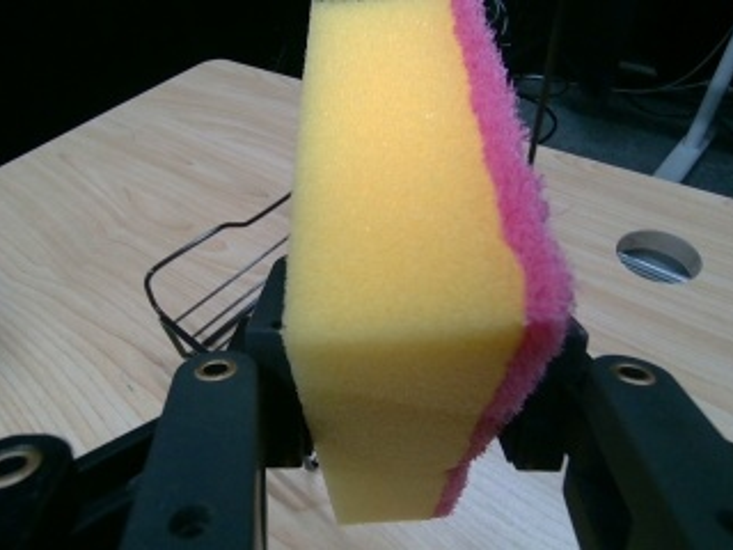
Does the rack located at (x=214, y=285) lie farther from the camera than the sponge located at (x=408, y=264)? Yes
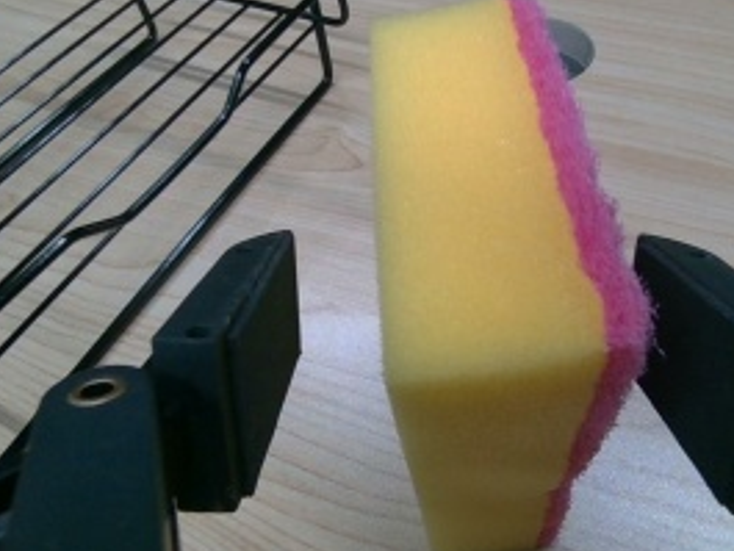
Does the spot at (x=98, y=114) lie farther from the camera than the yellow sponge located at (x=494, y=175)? Yes
